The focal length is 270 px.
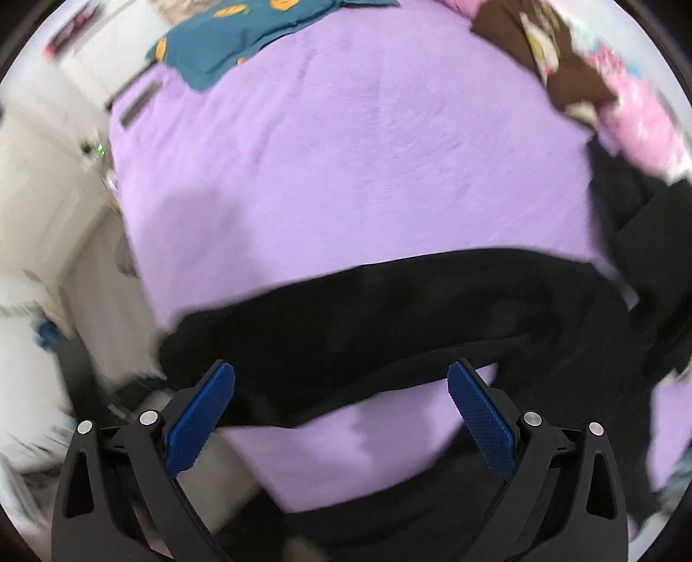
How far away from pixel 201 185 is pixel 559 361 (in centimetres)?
60.9

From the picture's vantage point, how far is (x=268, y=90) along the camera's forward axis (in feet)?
1.295

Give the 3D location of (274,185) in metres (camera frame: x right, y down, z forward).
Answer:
(-0.099, -0.154, 0.360)

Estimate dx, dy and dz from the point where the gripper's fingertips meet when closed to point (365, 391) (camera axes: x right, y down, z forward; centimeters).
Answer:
(2.5, 7.9, 16.5)

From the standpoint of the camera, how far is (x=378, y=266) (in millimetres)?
323

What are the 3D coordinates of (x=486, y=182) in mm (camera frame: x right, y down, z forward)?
(215, -163, 337)

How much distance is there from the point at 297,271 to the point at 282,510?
1.176ft

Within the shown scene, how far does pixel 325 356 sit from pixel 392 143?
31.8cm

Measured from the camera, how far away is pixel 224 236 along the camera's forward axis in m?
0.356

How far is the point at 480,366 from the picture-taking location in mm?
285

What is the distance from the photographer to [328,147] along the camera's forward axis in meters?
0.362

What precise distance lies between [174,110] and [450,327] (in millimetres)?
696

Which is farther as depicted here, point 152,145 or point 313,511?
point 152,145

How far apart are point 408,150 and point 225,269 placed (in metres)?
0.317

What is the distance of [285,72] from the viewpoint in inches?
15.78

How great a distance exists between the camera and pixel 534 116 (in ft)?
1.141

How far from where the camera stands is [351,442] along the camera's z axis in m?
0.307

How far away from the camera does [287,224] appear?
35.0 centimetres

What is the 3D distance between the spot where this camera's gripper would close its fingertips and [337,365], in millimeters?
184

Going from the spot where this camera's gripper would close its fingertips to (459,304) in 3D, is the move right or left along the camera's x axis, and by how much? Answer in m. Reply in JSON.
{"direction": "right", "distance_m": 0.138}

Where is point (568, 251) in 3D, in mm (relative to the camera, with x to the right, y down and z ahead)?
(353, -62, 305)

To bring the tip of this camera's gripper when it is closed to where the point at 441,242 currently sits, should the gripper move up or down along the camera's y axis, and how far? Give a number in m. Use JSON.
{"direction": "up", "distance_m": 0.100}

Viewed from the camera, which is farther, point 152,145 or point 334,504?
point 152,145

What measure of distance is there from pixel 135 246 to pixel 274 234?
10.95 inches
